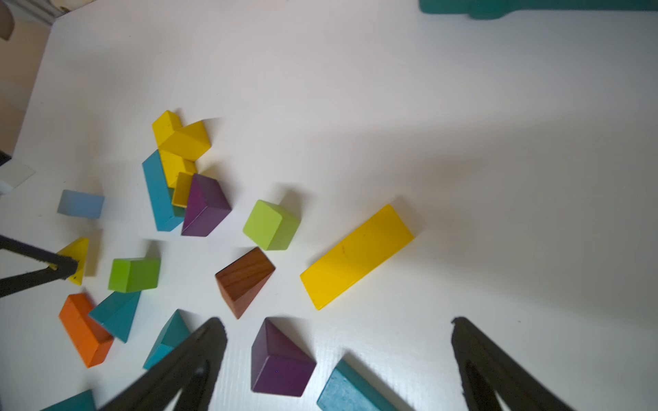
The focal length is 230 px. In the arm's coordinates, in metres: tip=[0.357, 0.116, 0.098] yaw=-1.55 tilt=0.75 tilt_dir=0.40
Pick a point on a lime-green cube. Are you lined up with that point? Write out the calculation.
Lime-green cube: at (270, 227)
Spot straight below the gripper: (373, 297)
Offset right in the image ≈ -0.076 m
Offset up in the image ≈ 0.050 m
Image right, in the arm's axes = (cos(yaw), sin(yaw)) = (cos(-1.55), sin(-1.55)) = (0.021, -1.000)
Image up, in the arm's axes = (-sin(yaw), cos(yaw)) = (1.000, 0.021)
Move = offset right · image right + offset up · image up = -0.076 · (0.021, -1.000) + 0.050 · (1.000, 0.021) = (0.048, 0.077) m
Target = tip + move = (0.357, 0.116) + (0.048, 0.077) = (0.405, 0.193) m
Distance to move = √(0.048² + 0.077²) = 0.091 m
Lined up (within 0.02 m)? 0.091 ≥ 0.02, so no
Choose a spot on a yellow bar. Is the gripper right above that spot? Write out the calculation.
Yellow bar: at (382, 236)
Spot straight below the gripper: (373, 297)
Offset right in the image ≈ 0.011 m
Offset up in the image ≈ 0.044 m
Image right, in the arm's axes = (cos(yaw), sin(yaw)) = (cos(-1.55), sin(-1.55)) = (0.021, -1.000)
Image up, in the arm's axes = (-sin(yaw), cos(yaw)) = (1.000, 0.021)
Move = offset right · image right + offset up · image up = 0.011 · (0.021, -1.000) + 0.044 · (1.000, 0.021) = (0.044, -0.010) m
Target = tip + move = (0.357, 0.116) + (0.044, -0.010) = (0.401, 0.106) m
Distance to move = √(0.044² + (-0.010)²) = 0.045 m
Lined up (within 0.02 m)? 0.045 ≥ 0.02, so no
